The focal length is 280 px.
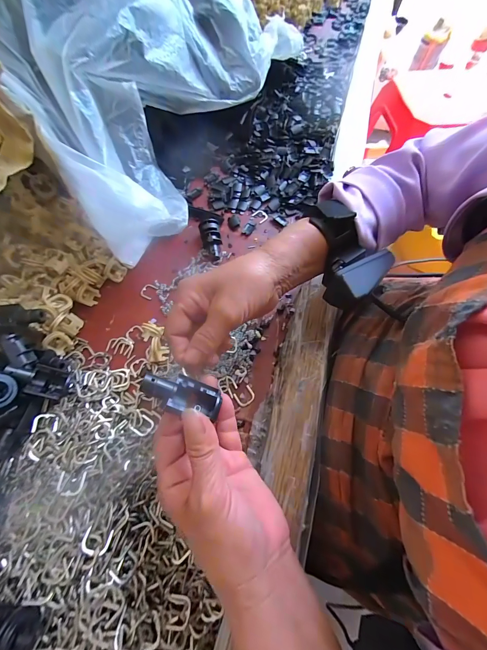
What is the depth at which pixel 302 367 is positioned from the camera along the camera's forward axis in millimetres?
290

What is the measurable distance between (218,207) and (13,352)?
0.977ft

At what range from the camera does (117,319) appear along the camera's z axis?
1.029 ft

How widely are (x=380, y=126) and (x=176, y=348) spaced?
80.45 inches

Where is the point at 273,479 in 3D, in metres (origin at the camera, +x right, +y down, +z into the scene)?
(0.024, 0.130, 0.248)

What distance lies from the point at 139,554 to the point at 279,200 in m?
0.409

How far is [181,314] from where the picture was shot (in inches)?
8.19

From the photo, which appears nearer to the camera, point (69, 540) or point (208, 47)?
point (69, 540)

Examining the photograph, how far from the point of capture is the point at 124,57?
0.259 metres

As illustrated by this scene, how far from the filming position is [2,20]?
9.78 inches

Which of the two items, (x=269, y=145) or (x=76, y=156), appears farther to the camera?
(x=269, y=145)

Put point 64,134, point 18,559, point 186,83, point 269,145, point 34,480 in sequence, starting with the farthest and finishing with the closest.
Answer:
point 269,145 > point 186,83 > point 64,134 > point 34,480 > point 18,559

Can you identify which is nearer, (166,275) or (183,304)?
(183,304)

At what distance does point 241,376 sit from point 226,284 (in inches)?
4.85

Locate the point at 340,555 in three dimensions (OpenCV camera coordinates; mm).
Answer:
(84, 202, 267)

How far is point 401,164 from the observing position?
0.238 meters

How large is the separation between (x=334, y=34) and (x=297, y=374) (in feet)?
2.629

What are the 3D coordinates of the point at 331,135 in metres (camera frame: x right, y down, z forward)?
(0.141, -0.305, 0.435)

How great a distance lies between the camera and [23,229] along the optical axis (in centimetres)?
29.0

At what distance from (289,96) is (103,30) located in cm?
34.9

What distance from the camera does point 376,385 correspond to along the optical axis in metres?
0.241

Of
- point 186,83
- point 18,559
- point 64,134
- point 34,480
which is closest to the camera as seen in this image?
point 18,559

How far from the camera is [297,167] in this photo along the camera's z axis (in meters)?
0.398
